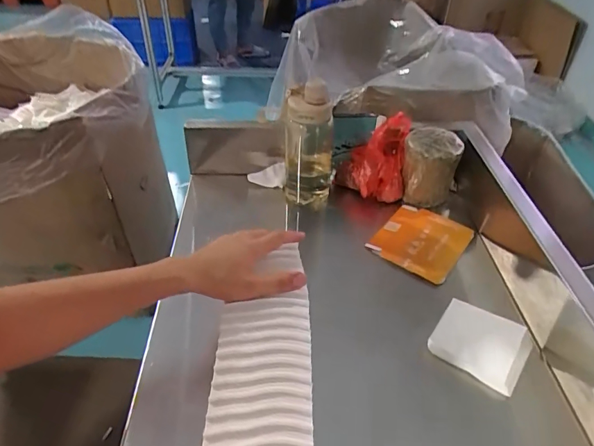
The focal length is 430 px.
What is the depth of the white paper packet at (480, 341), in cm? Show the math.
Edges: (438, 322), (524, 366)
Physical size ~ 11.9 cm
Apparent size = sqrt((524 - 438)**2 + (366 - 322)**2) = 97 px
Distance from the camera = focal length * physical size / apparent size = 430 * 11.9 / 97 = 52.8 cm
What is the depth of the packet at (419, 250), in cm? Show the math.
Edges: (384, 223), (457, 260)
Physical size ~ 13.0 cm
Apparent size = sqrt((457 - 384)**2 + (260 - 223)**2) = 82 px
Distance from the camera = focal length * physical size / apparent size = 430 * 13.0 / 82 = 68.2 cm
